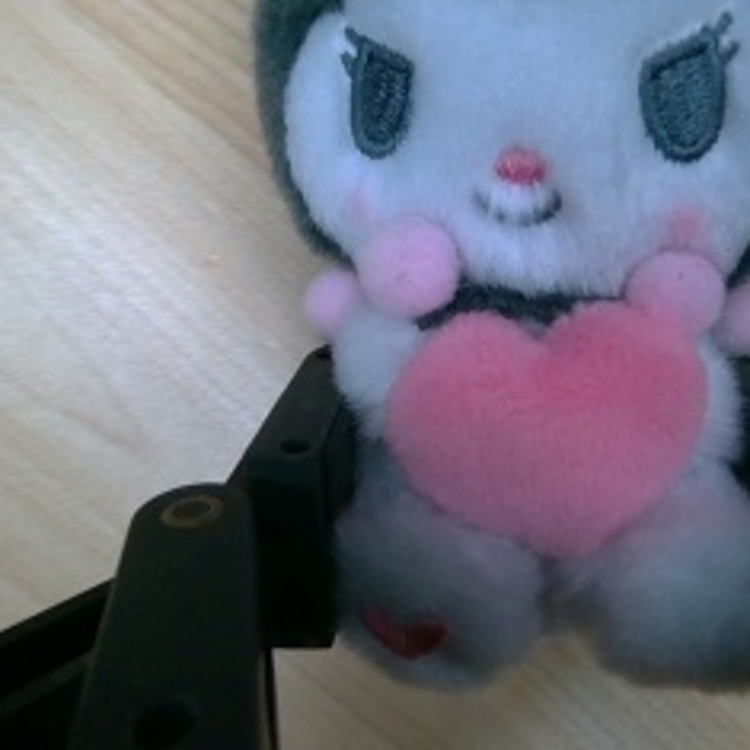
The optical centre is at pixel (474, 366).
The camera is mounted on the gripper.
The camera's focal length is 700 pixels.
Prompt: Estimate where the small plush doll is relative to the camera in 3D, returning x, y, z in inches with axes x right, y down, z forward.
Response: (0.3, -0.7, 2.4)

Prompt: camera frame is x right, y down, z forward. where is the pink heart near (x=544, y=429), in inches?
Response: (0.2, 0.2, 2.3)

